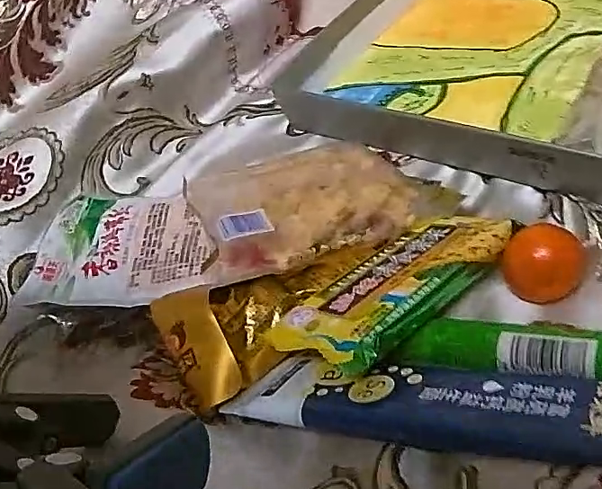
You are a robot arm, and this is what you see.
Q: Is the spot at pixel (71, 407) nearer to the camera than the spot at pixel (10, 267), or the other way round?
A. the spot at pixel (10, 267)
B. the spot at pixel (71, 407)
A: B.
Q: Is the spot at pixel (47, 339) more than 0.1 metres from where the picture was taken?
A. No
B. Yes
A: B.
Q: Please tell me whether the spot at pixel (225, 24) or the spot at pixel (514, 313) is farther from the camera.
A. the spot at pixel (225, 24)
B. the spot at pixel (514, 313)
A: A.
Q: the spot at pixel (62, 377) further than 0.18 metres from cam
A. No
B. Yes
A: B.
